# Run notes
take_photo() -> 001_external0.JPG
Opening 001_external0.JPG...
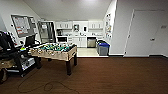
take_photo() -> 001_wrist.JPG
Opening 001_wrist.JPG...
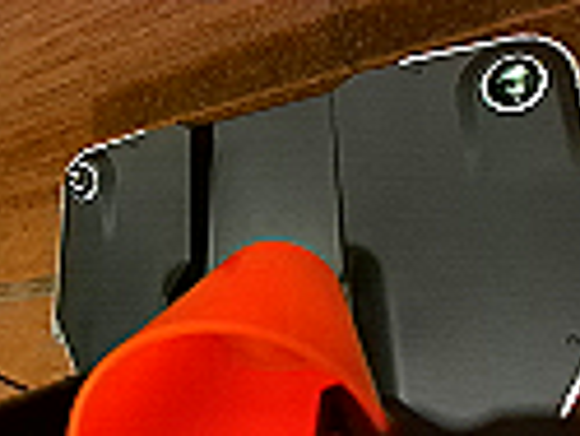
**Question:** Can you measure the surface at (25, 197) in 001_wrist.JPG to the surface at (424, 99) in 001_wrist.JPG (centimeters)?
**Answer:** About 87.8 cm apart.

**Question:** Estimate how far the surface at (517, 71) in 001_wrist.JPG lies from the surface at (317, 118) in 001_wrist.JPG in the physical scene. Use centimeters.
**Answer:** roughly 22.4 cm

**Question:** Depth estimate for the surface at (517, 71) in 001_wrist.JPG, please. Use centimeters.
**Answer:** Roughly 38.0 cm.

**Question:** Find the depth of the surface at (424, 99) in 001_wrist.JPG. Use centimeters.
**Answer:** It's 41.9 cm away.

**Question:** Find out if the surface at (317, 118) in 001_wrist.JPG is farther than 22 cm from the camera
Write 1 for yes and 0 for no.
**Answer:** 1

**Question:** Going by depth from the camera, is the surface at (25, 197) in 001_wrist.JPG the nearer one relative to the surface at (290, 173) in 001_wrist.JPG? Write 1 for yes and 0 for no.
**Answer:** 0

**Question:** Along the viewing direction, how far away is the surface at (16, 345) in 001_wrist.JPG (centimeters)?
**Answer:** About 105.6 cm from the camera.

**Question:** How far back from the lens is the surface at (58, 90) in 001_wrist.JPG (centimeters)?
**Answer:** Estimated at 86.7 cm.

